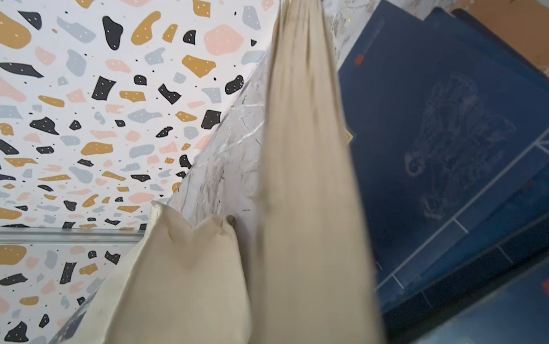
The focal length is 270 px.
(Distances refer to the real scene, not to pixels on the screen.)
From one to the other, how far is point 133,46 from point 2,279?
2.194 feet

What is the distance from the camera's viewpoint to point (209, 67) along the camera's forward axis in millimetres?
477

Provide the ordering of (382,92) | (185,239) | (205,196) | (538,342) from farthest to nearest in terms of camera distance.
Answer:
(205,196), (185,239), (382,92), (538,342)

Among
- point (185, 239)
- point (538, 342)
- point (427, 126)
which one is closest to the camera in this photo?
point (538, 342)

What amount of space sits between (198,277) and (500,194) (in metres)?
0.313

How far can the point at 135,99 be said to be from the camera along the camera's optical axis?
505mm

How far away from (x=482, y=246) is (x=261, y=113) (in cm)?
33.1

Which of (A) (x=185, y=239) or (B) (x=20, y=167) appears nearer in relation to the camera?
(A) (x=185, y=239)

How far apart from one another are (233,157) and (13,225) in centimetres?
67.3

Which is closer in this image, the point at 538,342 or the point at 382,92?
the point at 538,342

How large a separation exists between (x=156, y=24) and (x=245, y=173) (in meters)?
0.248

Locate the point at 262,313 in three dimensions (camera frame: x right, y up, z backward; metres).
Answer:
(-0.005, -0.060, -0.128)

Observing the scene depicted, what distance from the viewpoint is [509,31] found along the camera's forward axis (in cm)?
13.9

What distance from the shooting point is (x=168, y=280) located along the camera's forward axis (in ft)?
1.048

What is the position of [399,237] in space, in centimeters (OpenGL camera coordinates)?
(7.2, -3.5, -15.4)

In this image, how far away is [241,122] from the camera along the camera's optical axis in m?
0.460

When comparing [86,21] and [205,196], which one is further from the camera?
[205,196]

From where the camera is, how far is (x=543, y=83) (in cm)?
11.2

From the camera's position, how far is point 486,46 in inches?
5.06

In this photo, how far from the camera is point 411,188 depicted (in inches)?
5.86

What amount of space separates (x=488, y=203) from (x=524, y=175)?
1.9cm

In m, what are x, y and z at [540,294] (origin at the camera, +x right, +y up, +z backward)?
(0.096, -0.041, -0.094)

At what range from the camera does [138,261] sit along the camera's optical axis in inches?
12.16
